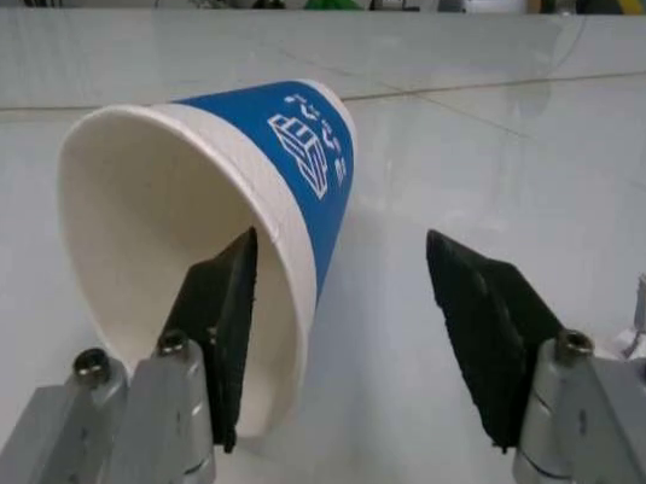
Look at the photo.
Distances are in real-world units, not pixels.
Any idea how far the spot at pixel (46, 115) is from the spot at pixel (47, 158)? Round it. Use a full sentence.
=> As the crow flies, the spot at pixel (46, 115) to the spot at pixel (47, 158) is 7 cm.
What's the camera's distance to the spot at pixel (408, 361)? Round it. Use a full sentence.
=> The picture puts the spot at pixel (408, 361) at a depth of 16 cm.
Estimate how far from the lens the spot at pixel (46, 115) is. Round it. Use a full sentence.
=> The spot at pixel (46, 115) lies at roughly 31 cm from the camera.
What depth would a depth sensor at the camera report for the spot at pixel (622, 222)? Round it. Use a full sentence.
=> The range from the camera to the spot at pixel (622, 222) is 23 cm.
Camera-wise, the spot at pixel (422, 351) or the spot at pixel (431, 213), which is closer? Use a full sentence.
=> Of the spot at pixel (422, 351) and the spot at pixel (431, 213), the one in front from the camera's view is the spot at pixel (422, 351).
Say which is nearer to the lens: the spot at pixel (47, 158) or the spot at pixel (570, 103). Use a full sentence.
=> Out of the spot at pixel (47, 158) and the spot at pixel (570, 103), closest to the camera is the spot at pixel (47, 158).
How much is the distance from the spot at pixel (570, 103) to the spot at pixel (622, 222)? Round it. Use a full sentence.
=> Going straight from the spot at pixel (570, 103) to the spot at pixel (622, 222) covers 16 cm.
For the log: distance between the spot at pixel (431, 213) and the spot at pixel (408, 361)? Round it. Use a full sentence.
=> Going straight from the spot at pixel (431, 213) to the spot at pixel (408, 361) covers 9 cm.
